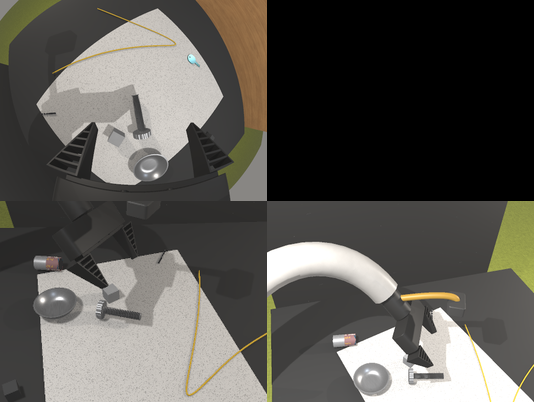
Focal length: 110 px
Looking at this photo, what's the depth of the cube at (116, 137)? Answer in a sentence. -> The camera's distance to the cube at (116, 137) comes out to 20 cm.
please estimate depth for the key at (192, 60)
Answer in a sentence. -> The key at (192, 60) has a depth from the camera of 24 cm.
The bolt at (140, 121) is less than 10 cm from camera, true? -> No.
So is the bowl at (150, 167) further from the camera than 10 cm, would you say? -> Yes.
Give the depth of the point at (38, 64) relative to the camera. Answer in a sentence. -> The distance between the lens and the point at (38, 64) is 20 cm.
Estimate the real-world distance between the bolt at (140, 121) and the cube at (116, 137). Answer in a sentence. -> A straight line from the bolt at (140, 121) to the cube at (116, 137) would be 6 cm long.
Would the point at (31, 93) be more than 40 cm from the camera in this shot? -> No.
